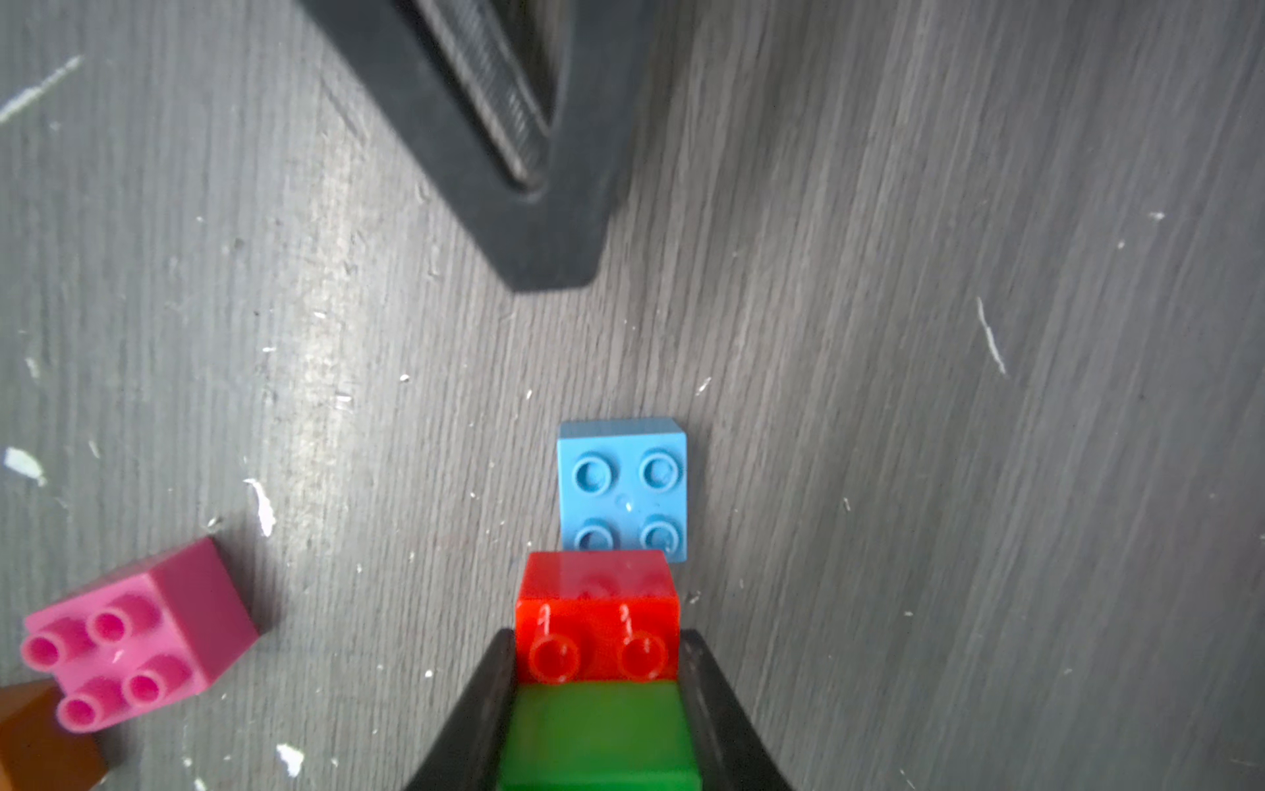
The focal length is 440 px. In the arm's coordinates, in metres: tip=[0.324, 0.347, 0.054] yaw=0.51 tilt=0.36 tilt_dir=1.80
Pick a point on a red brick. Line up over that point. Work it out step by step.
Red brick: at (597, 581)
Spot straight below the gripper: (617, 650)
Gap right in the image ≈ -0.005 m
Gap up in the image ≈ 0.017 m
Image right, in the arm's axes = (cos(yaw), sin(yaw)) = (cos(0.51), sin(0.51)) = (0.873, 0.488)
Image up, in the arm's axes = (-sin(yaw), cos(yaw)) = (-0.488, 0.873)
Move = gap right × image right + gap up × image up = -0.005 × (0.873, 0.488) + 0.017 × (-0.488, 0.873) = (-0.013, 0.012) m
Target = tip + move = (0.324, 0.347) + (-0.013, 0.012) = (0.311, 0.359) m
Length of the move = √((-0.013)² + 0.012²) = 0.018 m
Lined up already (within 0.02 m)? 0.018 < 0.02, so yes
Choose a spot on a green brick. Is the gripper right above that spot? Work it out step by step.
Green brick: at (599, 733)
Spot straight below the gripper: (617, 650)
Gap right in the image ≈ -0.005 m
Gap up in the image ≈ 0.001 m
Image right, in the arm's axes = (cos(yaw), sin(yaw)) = (cos(0.51), sin(0.51)) = (0.873, 0.488)
Image up, in the arm's axes = (-sin(yaw), cos(yaw)) = (-0.488, 0.873)
Move = gap right × image right + gap up × image up = -0.005 × (0.873, 0.488) + 0.001 × (-0.488, 0.873) = (-0.005, -0.002) m
Target = tip + move = (0.324, 0.347) + (-0.005, -0.002) = (0.319, 0.345) m
Length of the move = √((-0.005)² + (-0.002)²) = 0.005 m
Lined up (within 0.02 m)? 0.005 < 0.02, so yes
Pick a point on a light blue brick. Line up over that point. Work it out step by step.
Light blue brick: at (622, 485)
Spot straight below the gripper: (617, 650)
Gap right in the image ≈ 0.003 m
Gap up in the image ≈ 0.029 m
Image right, in the arm's axes = (cos(yaw), sin(yaw)) = (cos(0.51), sin(0.51)) = (0.873, 0.488)
Image up, in the arm's axes = (-sin(yaw), cos(yaw)) = (-0.488, 0.873)
Move = gap right × image right + gap up × image up = 0.003 × (0.873, 0.488) + 0.029 × (-0.488, 0.873) = (-0.012, 0.027) m
Target = tip + move = (0.324, 0.347) + (-0.012, 0.027) = (0.312, 0.374) m
Length of the move = √((-0.012)² + 0.027²) = 0.030 m
Lined up already (within 0.02 m)? 0.030 ≥ 0.02, so no
